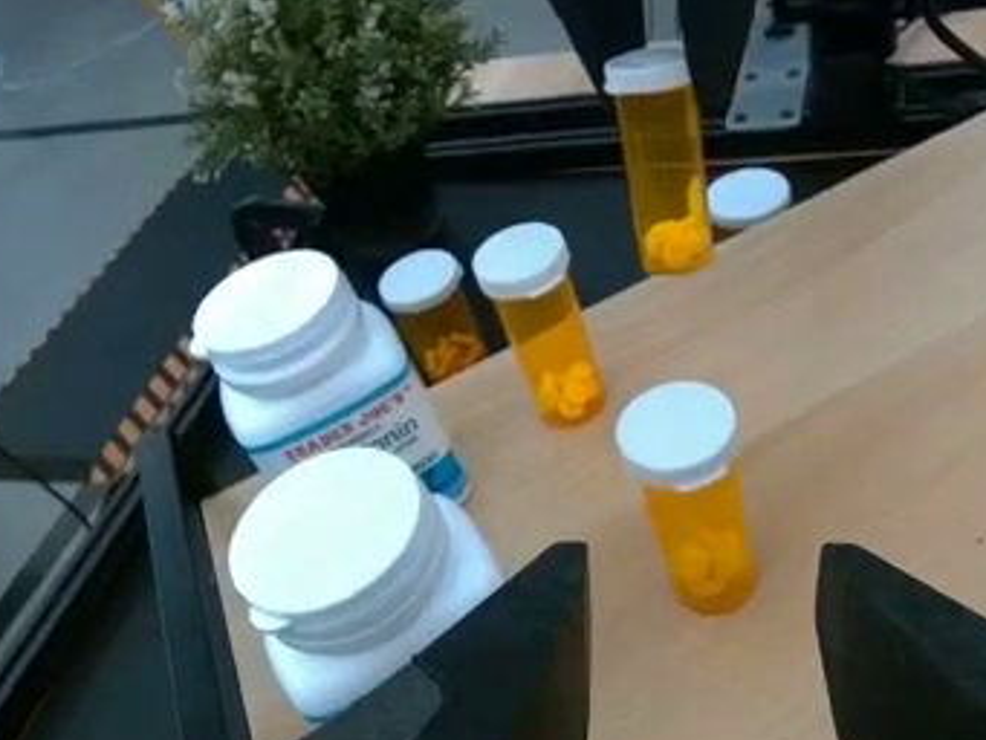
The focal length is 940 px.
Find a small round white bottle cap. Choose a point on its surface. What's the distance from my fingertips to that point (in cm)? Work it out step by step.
Where the fingertips would meet: pixel (698, 594), depth ≈ 11.0 cm
Small round white bottle cap: pixel (678, 423), depth ≈ 20.4 cm
Forward = object depth − fingertip depth = 20.4 − 11.0 = 9.4 cm
Right of the fingertips ≈ 0.4 cm
Down from the fingertips ≈ -2.1 cm
Distance = √(forward² + right² + down²) = √(9.4² + 0.4² + (-2.1)²) = 9.6 cm
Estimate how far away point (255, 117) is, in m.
0.523
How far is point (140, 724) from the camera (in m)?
0.436
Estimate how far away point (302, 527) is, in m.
0.176
